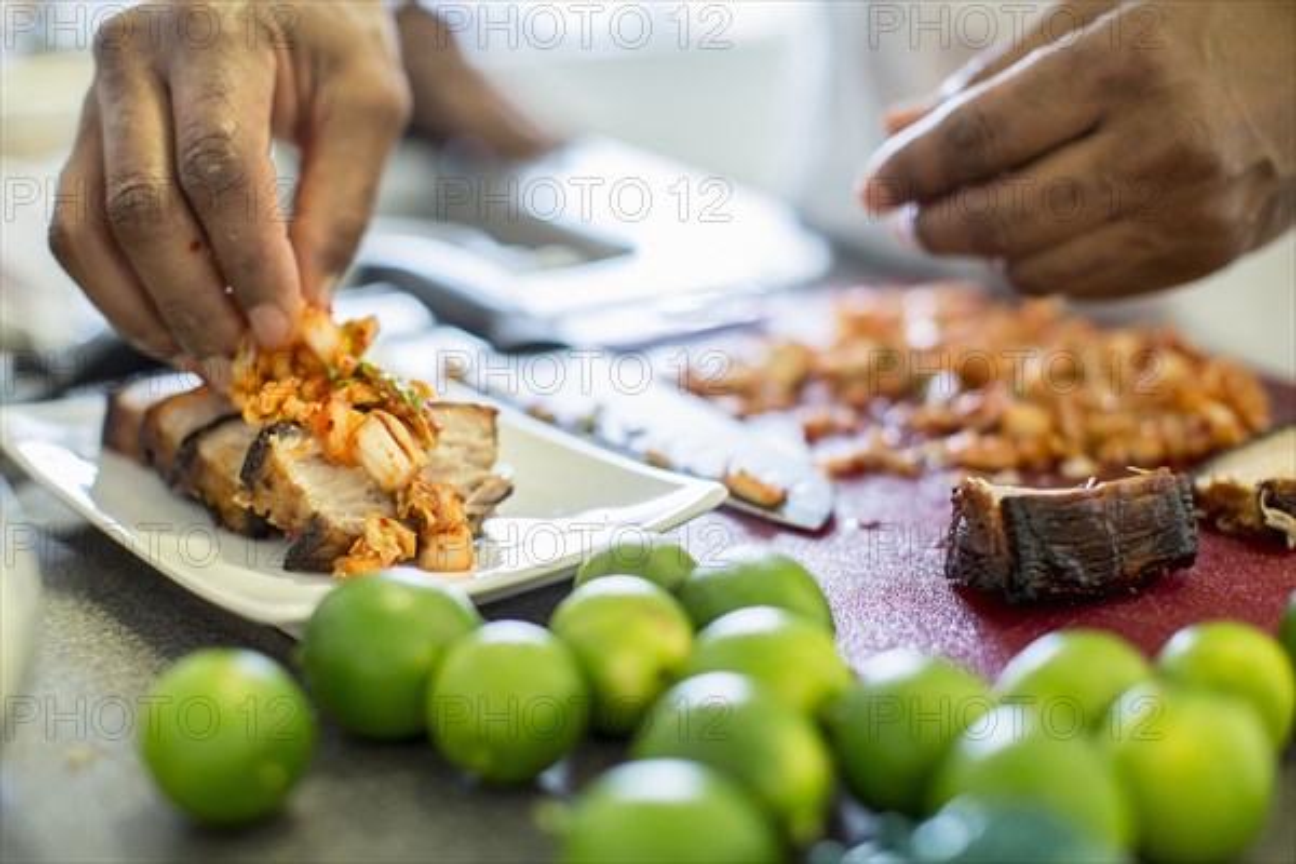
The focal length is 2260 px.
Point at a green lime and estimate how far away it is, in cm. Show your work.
Pixel: (746, 746)
Edges: (662, 696), (830, 798)
Span in the image = sqrt((830 - 662)^2 + (798 - 696)^2) = 197 px
True span: about 4.3 cm
Distance from the camera = focal length * true span / span in the image = 2260 * 4.3 / 197 = 49.3 cm
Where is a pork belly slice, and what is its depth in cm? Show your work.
Pixel: (351, 489)
Edges: (243, 502), (493, 459)
Span in the image = sqrt((493 - 243)^2 + (502 - 459)^2) = 254 px
True span: about 7.2 cm
Distance from the camera = focal length * true span / span in the image = 2260 * 7.2 / 254 = 64.1 cm
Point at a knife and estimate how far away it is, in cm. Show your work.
Pixel: (629, 417)
Edges: (379, 344), (832, 495)
Span in the image = sqrt((832 - 379)^2 + (495 - 344)^2) = 478 px
True span: about 16.2 cm
Distance from the camera = focal length * true span / span in the image = 2260 * 16.2 / 478 = 76.6 cm
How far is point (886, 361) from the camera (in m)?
0.85
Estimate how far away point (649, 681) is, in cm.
53.9
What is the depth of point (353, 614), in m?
0.54
